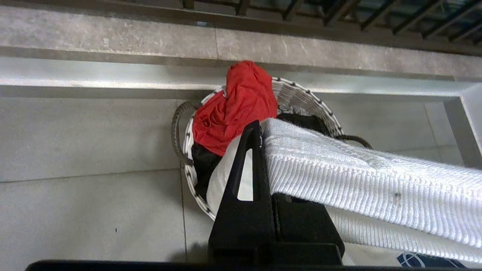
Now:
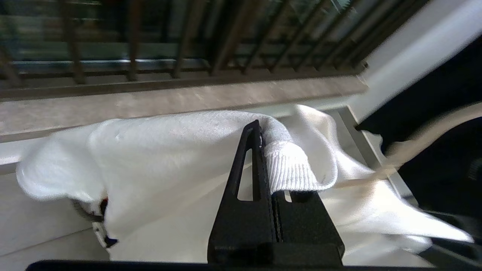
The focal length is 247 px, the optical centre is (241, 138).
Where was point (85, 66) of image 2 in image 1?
out of view
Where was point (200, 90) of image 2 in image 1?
[308, 43]
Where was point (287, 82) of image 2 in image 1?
[406, 52]
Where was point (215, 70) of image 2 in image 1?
[332, 20]
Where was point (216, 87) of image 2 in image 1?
[326, 42]
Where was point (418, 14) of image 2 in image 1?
out of view
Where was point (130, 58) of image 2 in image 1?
out of view
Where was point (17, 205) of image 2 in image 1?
[105, 131]
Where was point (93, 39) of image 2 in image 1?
out of view
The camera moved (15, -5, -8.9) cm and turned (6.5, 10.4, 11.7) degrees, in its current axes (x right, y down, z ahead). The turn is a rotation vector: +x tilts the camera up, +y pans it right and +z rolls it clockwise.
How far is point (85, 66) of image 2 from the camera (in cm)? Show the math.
In image 1: out of view, so can't triangulate
Depth: about 65.4 cm
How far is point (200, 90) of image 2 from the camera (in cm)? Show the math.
In image 1: (308, 43)
Lens distortion: small
Corrected for the turn = (308, 43) rotated by (-6.5, -10.4, -11.7) degrees = (244, 69)
Disparity in x = 244 - 200 = 44 px
Pixels from centre = 244 - 241 = 3 px
Depth = (focal length * move right - pixels from centre * move ahead) / disparity = (247 * 15 - 3 * (-8.9)) / 44 = (3705 - (-26.7)) / 44 = 3731.7 / 44 = 84.8 cm
